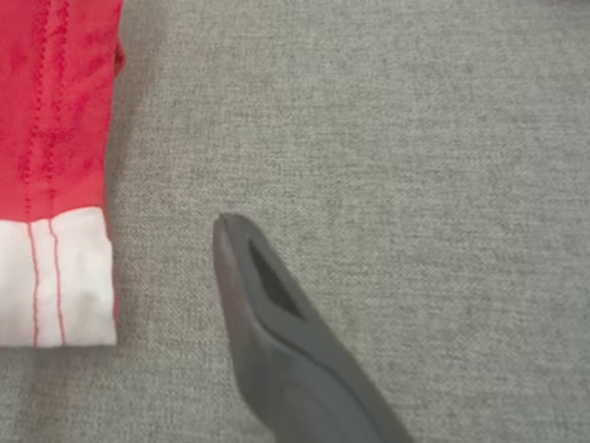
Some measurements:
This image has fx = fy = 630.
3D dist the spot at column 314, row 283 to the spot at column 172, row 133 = 6.1 cm
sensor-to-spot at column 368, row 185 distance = 16.6 cm
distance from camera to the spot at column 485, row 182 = 16.9 cm
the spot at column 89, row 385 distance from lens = 13.0 cm
